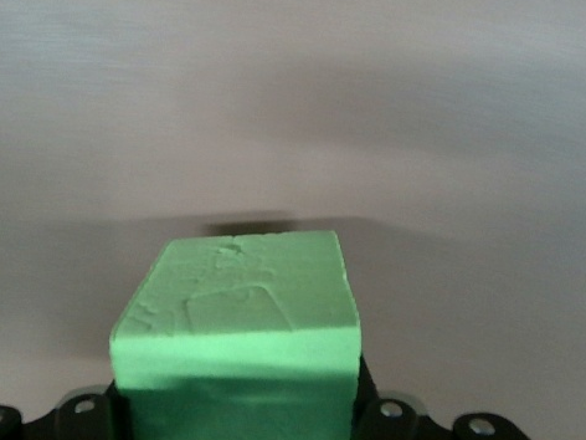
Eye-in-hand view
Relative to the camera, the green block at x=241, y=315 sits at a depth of 4.7 inches.
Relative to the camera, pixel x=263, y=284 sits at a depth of 5.3 inches.
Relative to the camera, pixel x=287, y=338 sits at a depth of 4.5 inches.
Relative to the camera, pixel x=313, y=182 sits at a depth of 7.5 inches.
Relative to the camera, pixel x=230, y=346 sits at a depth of 4.5 inches.
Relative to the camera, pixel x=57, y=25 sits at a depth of 6.6 inches.
